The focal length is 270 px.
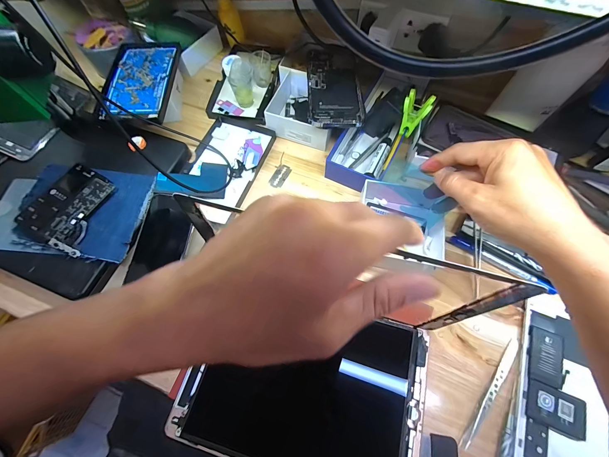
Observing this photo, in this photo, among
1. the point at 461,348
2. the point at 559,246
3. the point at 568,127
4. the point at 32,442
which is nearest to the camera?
the point at 559,246

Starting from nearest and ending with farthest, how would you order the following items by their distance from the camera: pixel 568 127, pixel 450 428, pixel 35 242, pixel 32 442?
pixel 450 428 → pixel 35 242 → pixel 568 127 → pixel 32 442

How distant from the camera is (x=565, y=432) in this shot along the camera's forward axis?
0.885 ft

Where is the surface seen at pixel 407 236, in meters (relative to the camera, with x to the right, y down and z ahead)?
(0.051, 0.004, 0.134)

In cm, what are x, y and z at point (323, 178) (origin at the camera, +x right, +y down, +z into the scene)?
(2.9, -7.7, 40.9)

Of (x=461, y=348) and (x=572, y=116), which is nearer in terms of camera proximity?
(x=461, y=348)

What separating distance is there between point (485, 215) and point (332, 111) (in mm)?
241

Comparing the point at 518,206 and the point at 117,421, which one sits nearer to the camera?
the point at 518,206

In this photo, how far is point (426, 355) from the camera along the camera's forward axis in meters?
0.294

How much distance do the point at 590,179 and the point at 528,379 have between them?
301 millimetres

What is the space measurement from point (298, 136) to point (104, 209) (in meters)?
0.291

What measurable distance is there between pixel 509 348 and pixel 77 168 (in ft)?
1.950

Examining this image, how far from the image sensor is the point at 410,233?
0.135m

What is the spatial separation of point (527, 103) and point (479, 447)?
1.396ft

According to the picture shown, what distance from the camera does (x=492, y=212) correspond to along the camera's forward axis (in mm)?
222

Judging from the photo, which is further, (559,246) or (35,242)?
(35,242)

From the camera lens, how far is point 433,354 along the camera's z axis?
309 millimetres

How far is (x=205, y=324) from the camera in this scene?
0.120 meters

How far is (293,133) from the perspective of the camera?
41.9 centimetres

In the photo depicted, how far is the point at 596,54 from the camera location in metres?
0.302

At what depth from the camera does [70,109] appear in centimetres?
42.3

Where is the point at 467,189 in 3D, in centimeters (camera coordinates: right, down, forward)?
(14.5, -3.5, 23.7)

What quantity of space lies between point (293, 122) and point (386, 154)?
0.148 meters
